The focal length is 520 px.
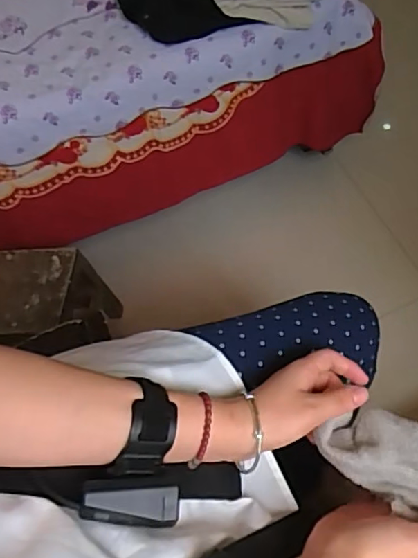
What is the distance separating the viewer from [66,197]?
3.622 feet

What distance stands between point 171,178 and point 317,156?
18.74 inches

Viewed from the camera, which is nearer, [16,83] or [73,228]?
[16,83]

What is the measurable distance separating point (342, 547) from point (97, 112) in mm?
820

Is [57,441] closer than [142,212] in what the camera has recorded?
Yes

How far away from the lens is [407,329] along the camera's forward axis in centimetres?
114.7

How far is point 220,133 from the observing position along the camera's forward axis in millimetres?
1111

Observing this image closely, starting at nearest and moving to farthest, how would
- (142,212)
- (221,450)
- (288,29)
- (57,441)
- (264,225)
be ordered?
(57,441) → (221,450) → (288,29) → (142,212) → (264,225)

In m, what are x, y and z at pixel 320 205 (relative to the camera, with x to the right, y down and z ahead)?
(0.293, -0.196, 1.343)

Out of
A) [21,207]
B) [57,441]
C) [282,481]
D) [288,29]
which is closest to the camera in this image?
[57,441]

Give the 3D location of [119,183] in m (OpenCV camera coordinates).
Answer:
(-0.189, -0.207, 1.127)

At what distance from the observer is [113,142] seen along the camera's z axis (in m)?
1.04

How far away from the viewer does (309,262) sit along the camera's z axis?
4.338 feet

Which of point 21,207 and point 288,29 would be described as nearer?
point 288,29

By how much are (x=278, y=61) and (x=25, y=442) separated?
86.5 cm

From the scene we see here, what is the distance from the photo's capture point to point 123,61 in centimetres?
96.3

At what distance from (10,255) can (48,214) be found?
0.12m

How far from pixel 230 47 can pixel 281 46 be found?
0.11m

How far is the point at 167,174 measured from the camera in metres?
1.15

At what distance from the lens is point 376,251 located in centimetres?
126.6

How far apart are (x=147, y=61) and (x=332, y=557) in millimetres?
848

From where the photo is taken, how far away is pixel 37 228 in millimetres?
1133

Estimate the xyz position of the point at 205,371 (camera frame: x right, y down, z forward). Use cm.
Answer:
(-0.2, 8.2, 49.5)
